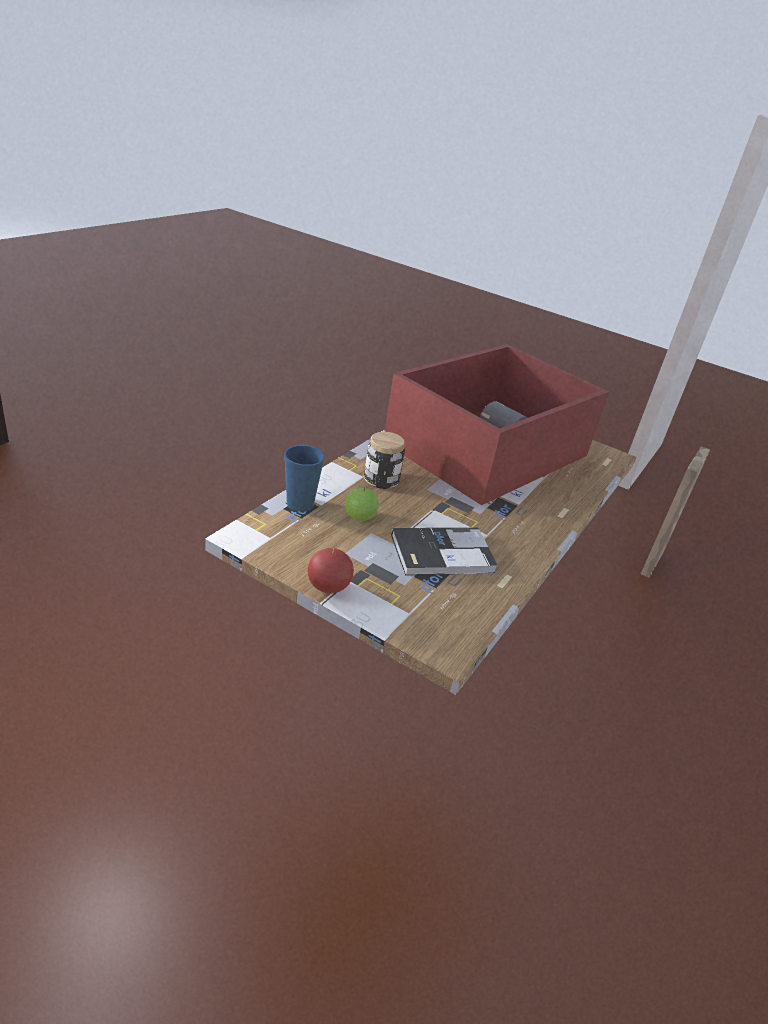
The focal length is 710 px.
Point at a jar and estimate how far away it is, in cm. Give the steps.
Position in the image: (384, 460)
Endpoints: (380, 487), (389, 432)
Size in pixels = √((389 - 380)² + (487 - 432)²) = 56 px
Physical size ≈ 11.4 cm
Depth = focal length × physical size / size in pixels = 710 × 11.4 / 56 = 144.5 cm
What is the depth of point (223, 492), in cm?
289.5
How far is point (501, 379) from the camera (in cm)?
181.1
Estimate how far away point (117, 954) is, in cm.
146.9
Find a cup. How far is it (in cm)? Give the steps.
Position in the image: (302, 476)
Endpoints: (304, 445), (304, 511)
Size in pixels = 511 - 445 = 66 px
Physical size ≈ 12.5 cm
Depth = focal length × physical size / size in pixels = 710 × 12.5 / 66 = 134.5 cm
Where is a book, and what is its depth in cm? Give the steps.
Position in the image: (443, 551)
Endpoints: (397, 552), (489, 549)
Size in pixels = √((489 - 397)² + (552 - 549)²) = 92 px
Physical size ≈ 17.5 cm
Depth = focal length × physical size / size in pixels = 710 × 17.5 / 92 = 135.1 cm
